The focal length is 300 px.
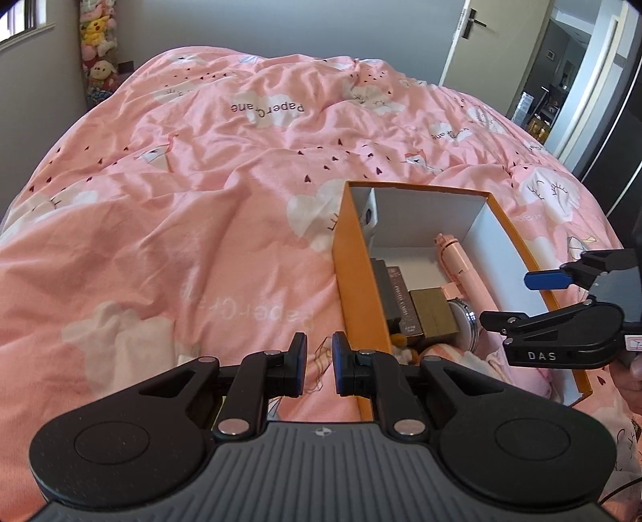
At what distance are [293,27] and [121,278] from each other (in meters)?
1.998

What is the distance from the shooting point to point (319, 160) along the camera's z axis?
19.06 inches

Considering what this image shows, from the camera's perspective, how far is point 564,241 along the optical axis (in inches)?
13.65

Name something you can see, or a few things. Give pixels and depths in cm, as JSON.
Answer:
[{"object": "door", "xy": [461, 44], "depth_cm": 153.3}, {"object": "pink bedspread", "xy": [180, 209], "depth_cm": 32.6}]

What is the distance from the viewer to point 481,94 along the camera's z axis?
1.872 metres

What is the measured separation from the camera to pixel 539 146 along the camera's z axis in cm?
85.0

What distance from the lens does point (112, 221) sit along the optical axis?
28.9cm

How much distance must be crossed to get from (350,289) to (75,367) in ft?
0.934

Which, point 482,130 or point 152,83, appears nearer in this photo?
point 152,83

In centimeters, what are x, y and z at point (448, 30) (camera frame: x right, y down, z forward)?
(90.7, -171.0, 149.4)

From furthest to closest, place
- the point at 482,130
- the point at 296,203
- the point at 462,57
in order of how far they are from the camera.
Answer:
the point at 462,57 > the point at 482,130 > the point at 296,203

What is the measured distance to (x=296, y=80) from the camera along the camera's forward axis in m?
0.649

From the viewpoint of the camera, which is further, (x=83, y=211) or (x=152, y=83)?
(x=152, y=83)

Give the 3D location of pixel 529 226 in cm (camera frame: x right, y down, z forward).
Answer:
(32.3, -6.7, 38.5)

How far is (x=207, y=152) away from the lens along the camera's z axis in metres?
0.473

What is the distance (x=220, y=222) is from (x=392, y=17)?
2.069 meters

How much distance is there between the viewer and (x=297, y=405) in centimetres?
28.3

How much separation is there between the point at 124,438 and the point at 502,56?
106.71 inches
